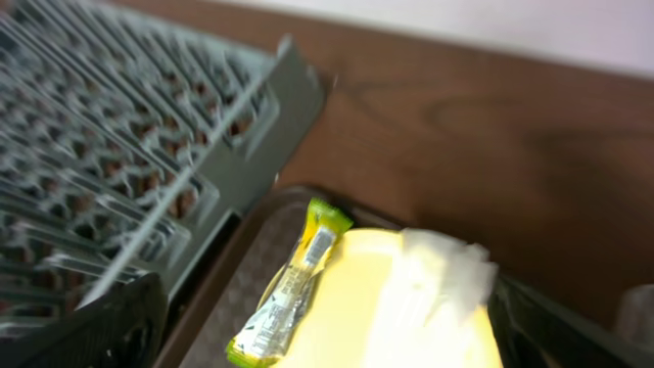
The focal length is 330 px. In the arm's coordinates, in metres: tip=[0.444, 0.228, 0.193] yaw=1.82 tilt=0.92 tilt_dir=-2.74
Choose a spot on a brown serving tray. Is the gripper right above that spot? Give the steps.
Brown serving tray: at (252, 256)
Where the gripper would land: (372, 335)
Offset right in the image ≈ -0.107 m
Offset up in the image ≈ 0.069 m
Image right, in the arm's axes = (cos(yaw), sin(yaw)) = (cos(1.82), sin(1.82)) = (-0.247, 0.969)
Image up, in the arm's axes = (-sin(yaw), cos(yaw)) = (-0.969, -0.247)
Move = offset right * image right + offset up * image up = -0.107 * (-0.247, 0.969) + 0.069 * (-0.969, -0.247) = (-0.040, -0.121) m
New position = tip + move = (0.444, 0.228) + (-0.040, -0.121) = (0.404, 0.107) m
Length of the move = sqrt((-0.040)^2 + (-0.121)^2) = 0.127 m
Lined up (within 0.02 m)? 0.127 >= 0.02, so no
